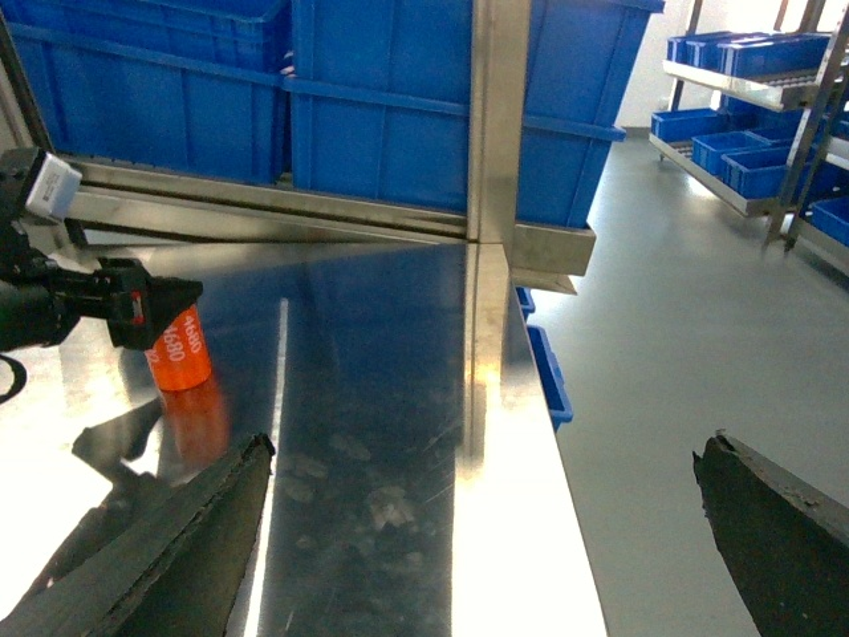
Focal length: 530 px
Input: Do you need to move left to be aligned with the bright orange round plastic capacitor located at (x=178, y=358)?
A. No B. Yes
Output: B
Input: Would a 100 millimeters advance of the TCP along its approach vector fall short of the bright orange round plastic capacitor located at (x=178, y=358)?
A. Yes B. No
Output: A
